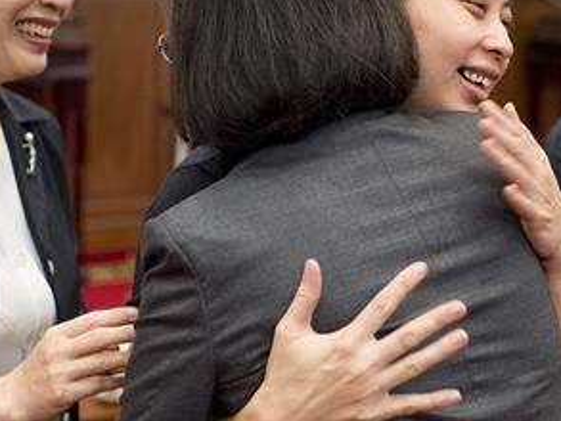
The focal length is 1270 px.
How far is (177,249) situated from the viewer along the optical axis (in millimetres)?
1142

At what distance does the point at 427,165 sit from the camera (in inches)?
47.7

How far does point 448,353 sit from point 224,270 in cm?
22

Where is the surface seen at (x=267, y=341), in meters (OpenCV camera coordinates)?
(-0.01, 0.12, 1.16)

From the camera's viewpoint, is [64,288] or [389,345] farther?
[64,288]

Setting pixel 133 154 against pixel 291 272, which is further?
pixel 133 154

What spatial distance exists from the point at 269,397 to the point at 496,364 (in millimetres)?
219

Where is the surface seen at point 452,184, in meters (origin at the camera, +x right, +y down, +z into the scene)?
(0.17, -0.02, 1.22)

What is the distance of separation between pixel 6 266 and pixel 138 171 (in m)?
5.67

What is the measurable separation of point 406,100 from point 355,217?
10.3 inches

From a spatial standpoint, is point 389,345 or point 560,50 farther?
point 560,50

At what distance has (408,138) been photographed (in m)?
1.22

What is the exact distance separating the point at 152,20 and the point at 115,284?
1663 mm

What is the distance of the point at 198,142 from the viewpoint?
129 cm

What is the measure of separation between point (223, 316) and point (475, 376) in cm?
24

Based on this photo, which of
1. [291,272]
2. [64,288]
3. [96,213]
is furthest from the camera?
[96,213]

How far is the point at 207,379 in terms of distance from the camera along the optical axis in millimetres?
1154

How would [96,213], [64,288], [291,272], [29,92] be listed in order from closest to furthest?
[291,272], [64,288], [29,92], [96,213]

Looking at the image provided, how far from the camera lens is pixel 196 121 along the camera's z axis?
1246 millimetres

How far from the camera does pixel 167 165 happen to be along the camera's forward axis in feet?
24.4

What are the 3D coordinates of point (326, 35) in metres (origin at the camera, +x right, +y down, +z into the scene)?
(0.04, -0.17, 1.20)

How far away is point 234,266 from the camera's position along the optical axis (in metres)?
1.13

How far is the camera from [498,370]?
46.8 inches
